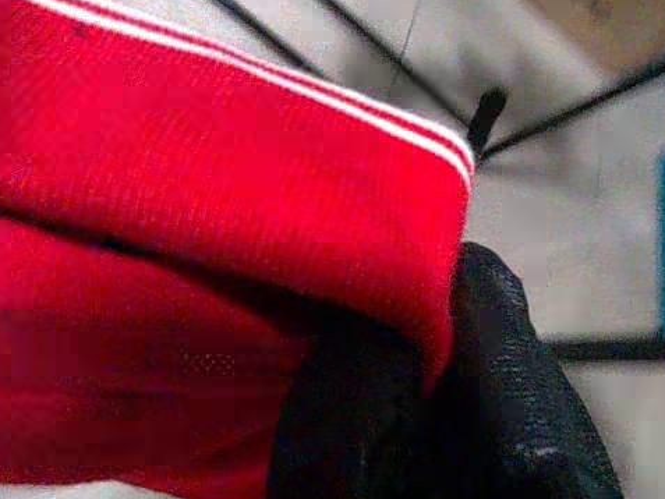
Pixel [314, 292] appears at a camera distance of 6.5 centimeters.
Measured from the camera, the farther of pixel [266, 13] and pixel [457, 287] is pixel [266, 13].
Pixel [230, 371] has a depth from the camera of 7.8 centimeters.
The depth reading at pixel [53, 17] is 7.7 centimeters.
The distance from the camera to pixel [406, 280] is 6.4 centimeters.
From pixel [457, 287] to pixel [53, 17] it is 6.6 centimeters.
